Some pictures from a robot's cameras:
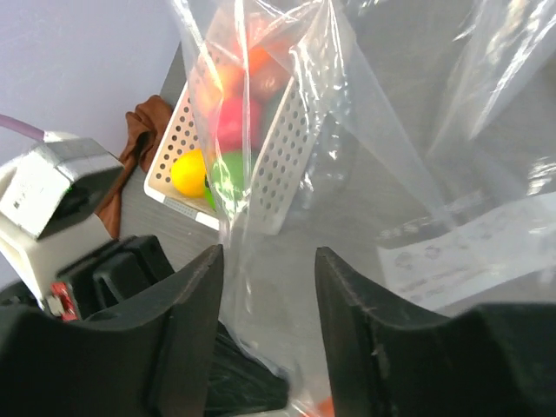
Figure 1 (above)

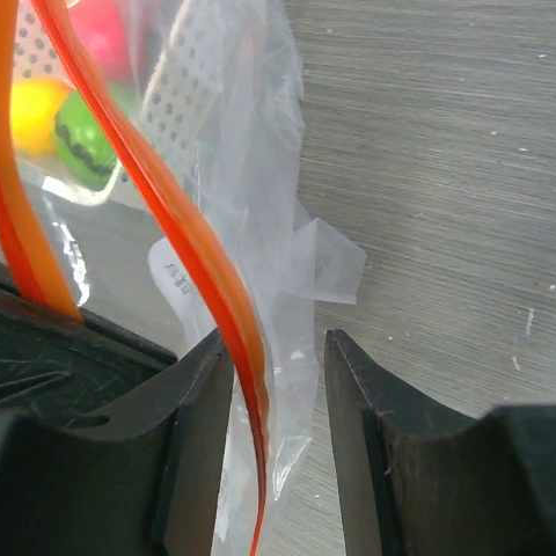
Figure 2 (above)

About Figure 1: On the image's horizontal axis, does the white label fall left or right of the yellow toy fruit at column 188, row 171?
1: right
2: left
1: right
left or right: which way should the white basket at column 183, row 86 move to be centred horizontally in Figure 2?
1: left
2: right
2: right
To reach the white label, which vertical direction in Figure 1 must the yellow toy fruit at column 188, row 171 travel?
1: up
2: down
2: down
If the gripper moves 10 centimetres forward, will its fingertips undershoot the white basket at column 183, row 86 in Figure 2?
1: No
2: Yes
2: Yes
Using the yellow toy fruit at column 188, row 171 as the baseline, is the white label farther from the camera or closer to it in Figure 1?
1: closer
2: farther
1: closer
